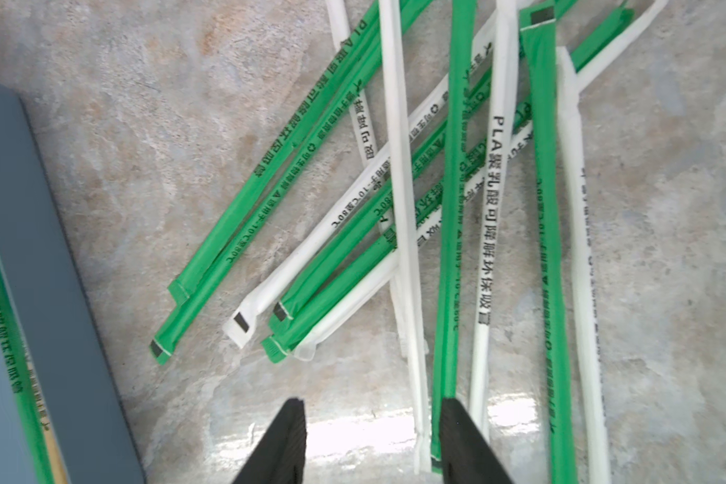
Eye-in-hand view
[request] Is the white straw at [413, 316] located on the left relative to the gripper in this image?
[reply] No
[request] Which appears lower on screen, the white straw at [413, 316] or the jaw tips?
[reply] The jaw tips
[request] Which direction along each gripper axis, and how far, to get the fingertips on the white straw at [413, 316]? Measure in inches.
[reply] Right 0.6 in, down 1.2 in, forward 2.8 in
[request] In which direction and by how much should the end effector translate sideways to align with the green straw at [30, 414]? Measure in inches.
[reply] Left 7.9 in
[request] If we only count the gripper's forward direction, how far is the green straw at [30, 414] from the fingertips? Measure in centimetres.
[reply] 6.7 cm
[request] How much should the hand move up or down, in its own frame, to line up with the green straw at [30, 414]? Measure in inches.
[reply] Down 3.7 in
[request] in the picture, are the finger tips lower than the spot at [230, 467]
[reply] No
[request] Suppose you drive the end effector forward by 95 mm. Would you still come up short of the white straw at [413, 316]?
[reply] No
